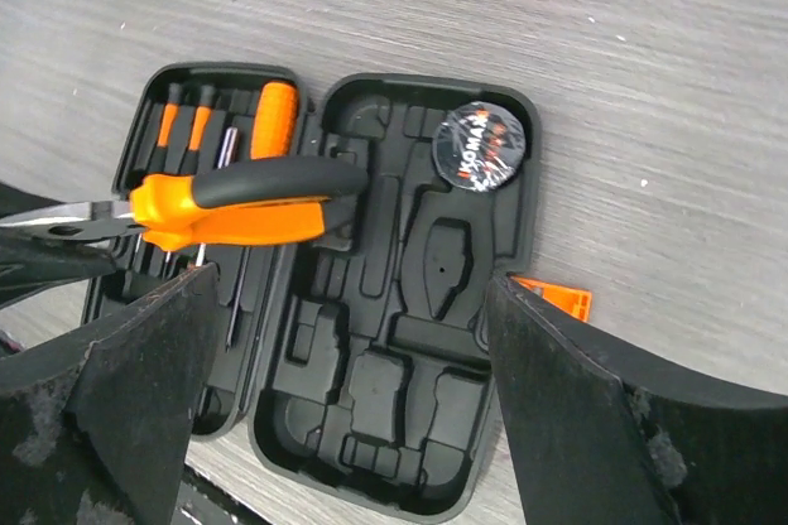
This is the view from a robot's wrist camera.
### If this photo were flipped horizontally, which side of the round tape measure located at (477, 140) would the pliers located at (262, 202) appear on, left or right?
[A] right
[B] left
[A]

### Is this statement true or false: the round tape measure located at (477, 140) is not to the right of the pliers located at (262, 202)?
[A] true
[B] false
[B]

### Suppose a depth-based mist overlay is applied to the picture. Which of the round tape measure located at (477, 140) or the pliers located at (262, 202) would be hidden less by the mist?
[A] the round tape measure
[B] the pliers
[B]

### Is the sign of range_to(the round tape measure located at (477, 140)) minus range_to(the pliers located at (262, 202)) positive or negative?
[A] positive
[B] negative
[A]

